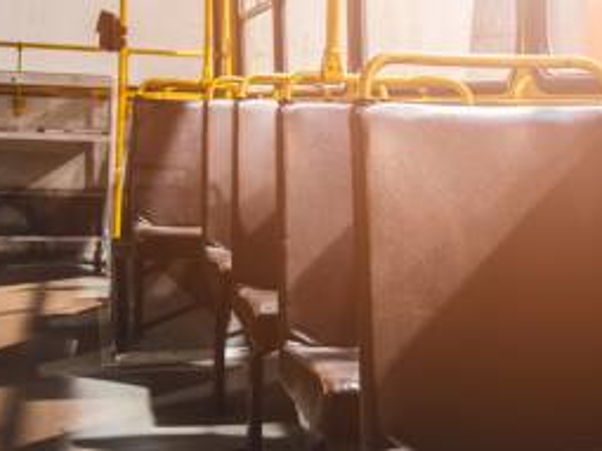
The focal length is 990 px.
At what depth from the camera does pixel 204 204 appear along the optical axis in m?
3.77

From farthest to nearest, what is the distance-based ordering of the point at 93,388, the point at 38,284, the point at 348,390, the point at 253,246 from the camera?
the point at 38,284
the point at 93,388
the point at 253,246
the point at 348,390

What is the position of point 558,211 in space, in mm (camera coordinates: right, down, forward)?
(449, -25, 1702)

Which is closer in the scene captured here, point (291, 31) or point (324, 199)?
point (324, 199)

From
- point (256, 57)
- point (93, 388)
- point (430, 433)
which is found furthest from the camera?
point (256, 57)

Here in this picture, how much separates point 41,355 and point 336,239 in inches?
99.3

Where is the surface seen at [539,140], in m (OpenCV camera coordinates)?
(0.42, -0.15, 1.71)

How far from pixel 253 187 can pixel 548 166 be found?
5.13 ft

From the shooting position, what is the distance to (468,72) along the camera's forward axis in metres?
3.86

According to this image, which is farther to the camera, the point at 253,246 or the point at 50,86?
the point at 50,86

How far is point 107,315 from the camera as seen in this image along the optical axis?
5.56 metres

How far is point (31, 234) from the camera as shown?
7.88 metres

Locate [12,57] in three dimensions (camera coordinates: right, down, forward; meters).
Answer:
(-2.68, -1.58, 9.51)

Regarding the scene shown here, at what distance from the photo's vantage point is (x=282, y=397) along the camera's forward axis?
12.7 feet

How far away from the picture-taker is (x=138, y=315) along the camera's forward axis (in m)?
4.64

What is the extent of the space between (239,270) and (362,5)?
1.91 metres

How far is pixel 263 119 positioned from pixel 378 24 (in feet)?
5.57

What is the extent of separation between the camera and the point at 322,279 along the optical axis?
241cm

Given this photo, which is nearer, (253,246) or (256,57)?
(253,246)

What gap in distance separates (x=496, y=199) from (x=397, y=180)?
0.18 meters

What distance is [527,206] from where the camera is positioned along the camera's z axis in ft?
5.57

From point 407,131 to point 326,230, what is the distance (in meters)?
0.77

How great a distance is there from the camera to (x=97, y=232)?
7.91 m
